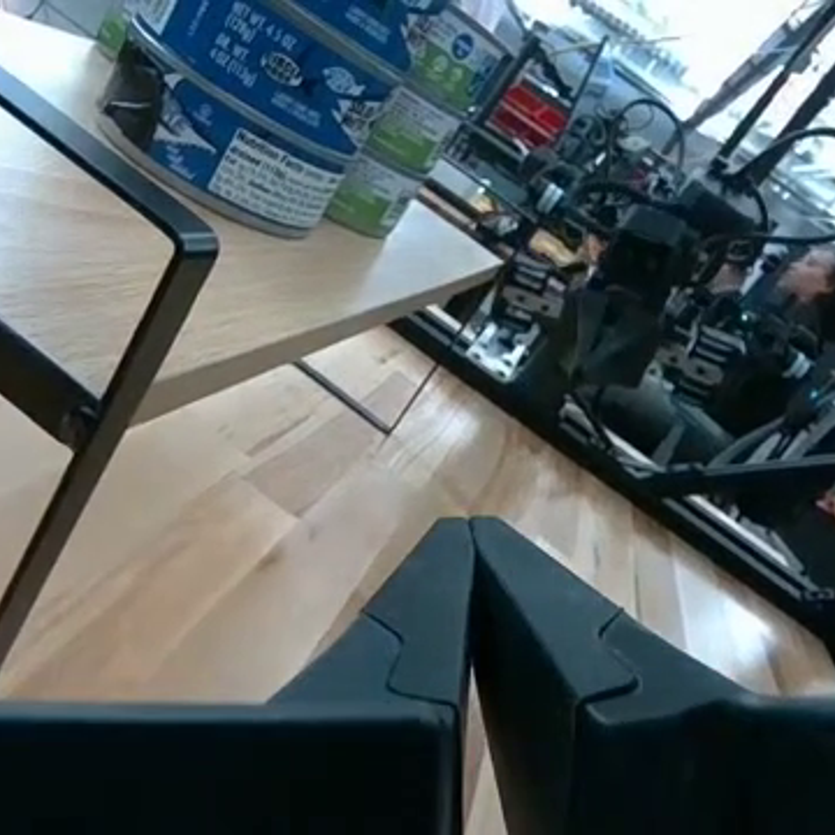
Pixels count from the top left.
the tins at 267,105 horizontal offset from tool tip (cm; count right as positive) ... -5.2
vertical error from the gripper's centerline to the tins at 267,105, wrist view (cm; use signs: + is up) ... 6.9
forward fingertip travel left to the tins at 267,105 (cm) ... 14.7
